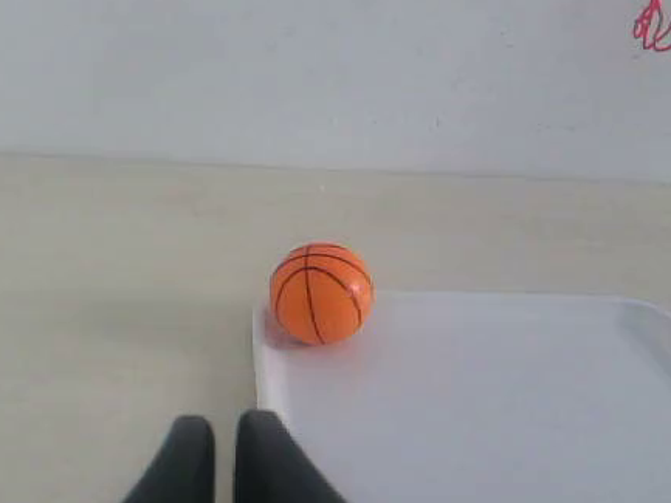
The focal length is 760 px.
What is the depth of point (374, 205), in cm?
61.7
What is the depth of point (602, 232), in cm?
58.3
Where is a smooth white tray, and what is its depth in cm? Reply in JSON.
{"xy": [538, 458], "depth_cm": 38.1}
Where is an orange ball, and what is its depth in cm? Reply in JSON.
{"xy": [321, 291], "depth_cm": 42.0}
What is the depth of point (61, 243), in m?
0.55
